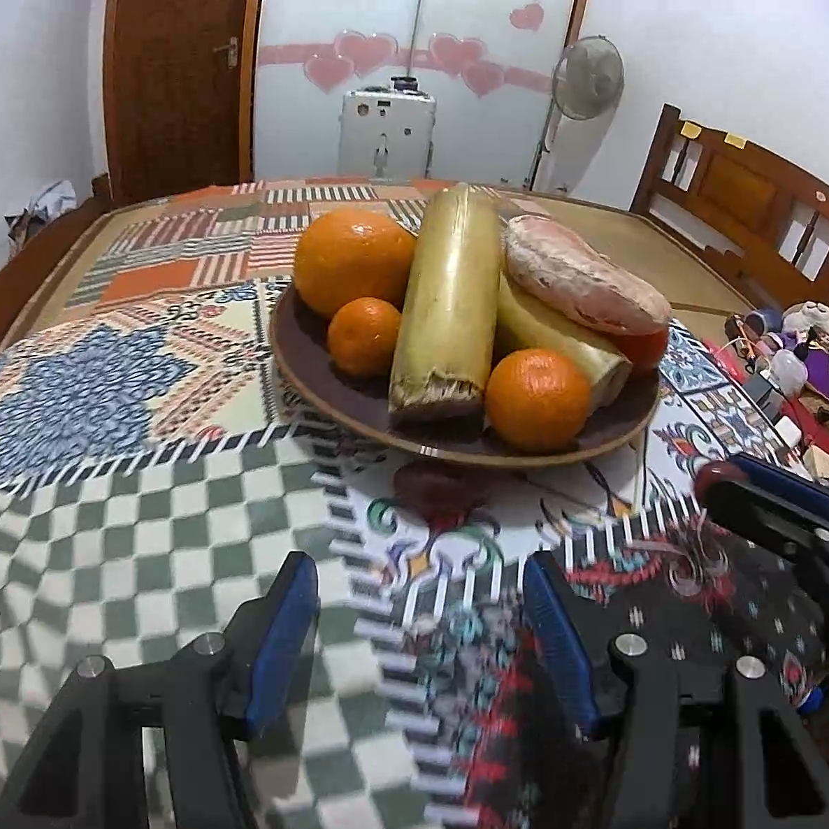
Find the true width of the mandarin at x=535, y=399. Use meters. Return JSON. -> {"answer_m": 0.037}
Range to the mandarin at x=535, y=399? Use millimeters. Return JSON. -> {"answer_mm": 140}
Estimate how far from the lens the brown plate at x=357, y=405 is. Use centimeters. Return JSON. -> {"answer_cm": 16.1}
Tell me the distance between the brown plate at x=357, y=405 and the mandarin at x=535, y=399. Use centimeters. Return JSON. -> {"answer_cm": 6.6}
